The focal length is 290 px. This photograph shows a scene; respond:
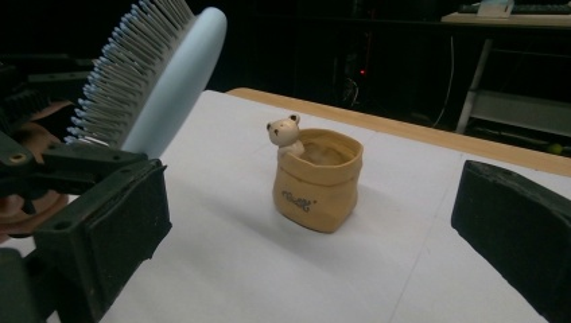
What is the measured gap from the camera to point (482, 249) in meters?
0.079

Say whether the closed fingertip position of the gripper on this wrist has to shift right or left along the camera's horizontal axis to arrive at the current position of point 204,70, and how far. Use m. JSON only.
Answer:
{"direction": "left", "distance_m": 0.045}

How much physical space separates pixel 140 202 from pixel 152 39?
9.0cm

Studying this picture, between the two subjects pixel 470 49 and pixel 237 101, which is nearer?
pixel 237 101

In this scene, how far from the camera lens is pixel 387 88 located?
1810mm

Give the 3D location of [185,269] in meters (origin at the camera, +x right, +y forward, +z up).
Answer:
(-0.085, 0.250, -0.093)

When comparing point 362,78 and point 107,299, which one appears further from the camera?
point 362,78

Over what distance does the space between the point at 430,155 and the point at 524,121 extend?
4.607 ft

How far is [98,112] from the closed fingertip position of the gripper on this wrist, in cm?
10.2

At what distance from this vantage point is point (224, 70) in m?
1.564

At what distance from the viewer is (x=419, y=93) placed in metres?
1.579

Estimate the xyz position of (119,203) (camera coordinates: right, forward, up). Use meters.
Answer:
(-0.038, 0.067, -0.010)

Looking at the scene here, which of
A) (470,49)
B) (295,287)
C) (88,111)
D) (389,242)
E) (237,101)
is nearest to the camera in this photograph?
(88,111)

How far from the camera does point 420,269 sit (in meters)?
0.240

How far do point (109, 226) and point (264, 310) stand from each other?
0.182m

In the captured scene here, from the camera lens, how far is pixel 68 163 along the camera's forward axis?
0.107m

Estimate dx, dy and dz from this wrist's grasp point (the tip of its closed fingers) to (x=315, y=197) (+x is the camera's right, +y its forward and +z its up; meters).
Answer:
(0.018, 0.144, -0.025)

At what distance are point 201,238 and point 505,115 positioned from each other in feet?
5.466

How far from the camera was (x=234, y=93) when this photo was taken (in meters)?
0.683

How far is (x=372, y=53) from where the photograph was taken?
1.919 meters

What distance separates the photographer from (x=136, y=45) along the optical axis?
132mm

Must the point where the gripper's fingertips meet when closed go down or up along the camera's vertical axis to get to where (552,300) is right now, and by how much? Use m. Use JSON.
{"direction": "down", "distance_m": 0.024}

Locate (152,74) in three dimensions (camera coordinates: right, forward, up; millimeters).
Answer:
(-59, 130, 39)

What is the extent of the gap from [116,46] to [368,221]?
0.251 metres

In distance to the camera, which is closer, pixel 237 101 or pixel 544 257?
pixel 544 257

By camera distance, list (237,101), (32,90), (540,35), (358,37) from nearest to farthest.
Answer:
(32,90)
(237,101)
(540,35)
(358,37)

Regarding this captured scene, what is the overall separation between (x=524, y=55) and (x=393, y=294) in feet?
5.253
